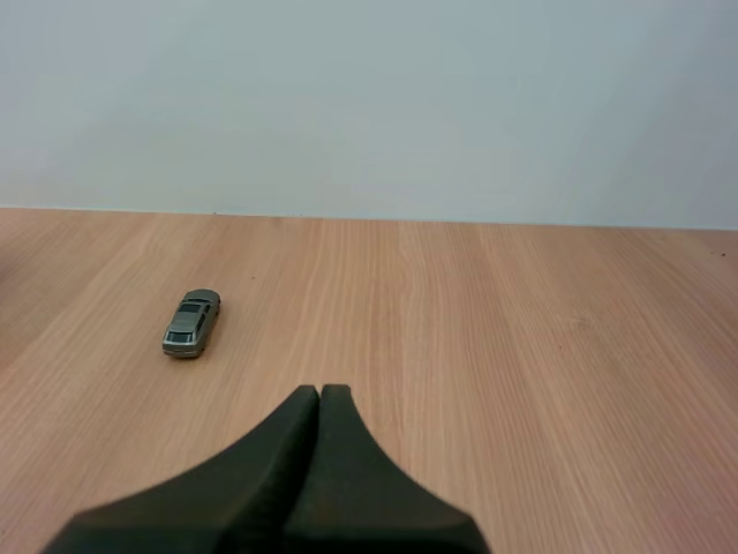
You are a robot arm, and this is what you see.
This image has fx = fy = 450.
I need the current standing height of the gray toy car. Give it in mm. roughly 21mm
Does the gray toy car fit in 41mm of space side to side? yes
